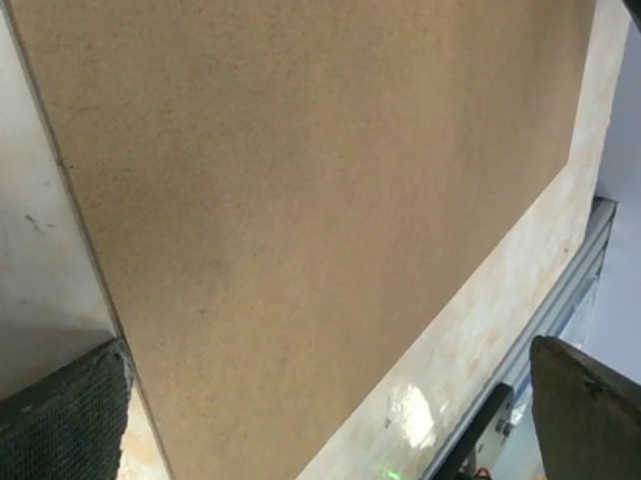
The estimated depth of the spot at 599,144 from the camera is 45.6 centimetres.
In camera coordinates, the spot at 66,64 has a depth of 11.6 centimetres.
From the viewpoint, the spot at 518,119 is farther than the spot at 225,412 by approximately 11.5 centimetres.
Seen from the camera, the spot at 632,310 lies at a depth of 61.7 centimetres.
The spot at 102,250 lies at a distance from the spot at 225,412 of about 7.5 centimetres.
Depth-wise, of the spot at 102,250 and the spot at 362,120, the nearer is the spot at 102,250.
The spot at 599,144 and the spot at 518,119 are 18.1 centimetres apart.
